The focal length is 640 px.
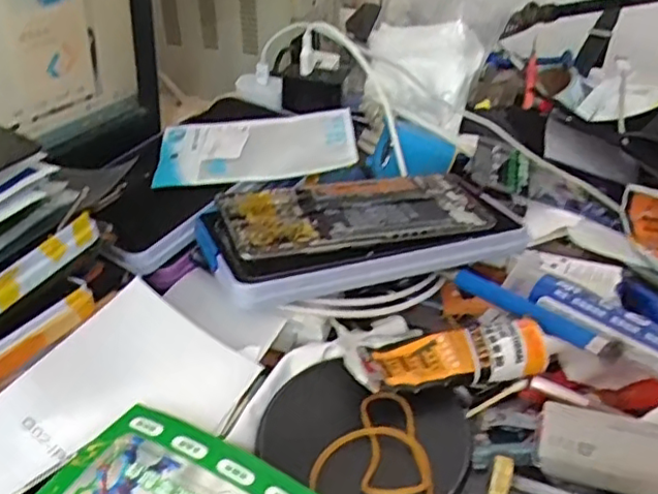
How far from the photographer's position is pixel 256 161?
1.465 ft

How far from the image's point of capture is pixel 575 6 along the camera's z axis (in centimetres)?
66.2

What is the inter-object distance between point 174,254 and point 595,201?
0.990 feet

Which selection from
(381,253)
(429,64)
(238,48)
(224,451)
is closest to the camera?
(224,451)

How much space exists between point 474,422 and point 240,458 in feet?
0.398

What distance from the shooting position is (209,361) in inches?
12.96

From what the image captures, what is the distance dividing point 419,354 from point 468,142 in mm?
267

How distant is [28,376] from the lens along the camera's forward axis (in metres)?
0.288

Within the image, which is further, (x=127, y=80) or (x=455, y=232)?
(x=127, y=80)

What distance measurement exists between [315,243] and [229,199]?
0.066m

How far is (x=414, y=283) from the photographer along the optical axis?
1.216 feet

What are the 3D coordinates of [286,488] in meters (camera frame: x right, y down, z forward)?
(-0.018, 0.101, 0.269)

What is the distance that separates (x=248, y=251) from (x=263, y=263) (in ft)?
0.036

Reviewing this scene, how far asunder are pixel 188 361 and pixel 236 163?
16.5 centimetres

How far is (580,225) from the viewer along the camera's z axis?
1.414ft

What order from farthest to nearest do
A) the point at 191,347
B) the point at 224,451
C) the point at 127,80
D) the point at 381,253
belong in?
the point at 127,80 > the point at 381,253 > the point at 191,347 > the point at 224,451

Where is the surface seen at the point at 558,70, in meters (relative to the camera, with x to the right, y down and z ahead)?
(0.217, -0.167, 0.609)

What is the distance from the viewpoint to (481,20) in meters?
0.550

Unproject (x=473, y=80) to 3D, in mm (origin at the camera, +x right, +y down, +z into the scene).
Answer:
(130, -150, 577)

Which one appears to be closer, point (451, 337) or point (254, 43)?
point (451, 337)

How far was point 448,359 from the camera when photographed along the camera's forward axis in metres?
0.325

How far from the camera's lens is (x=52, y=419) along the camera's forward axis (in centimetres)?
28.3
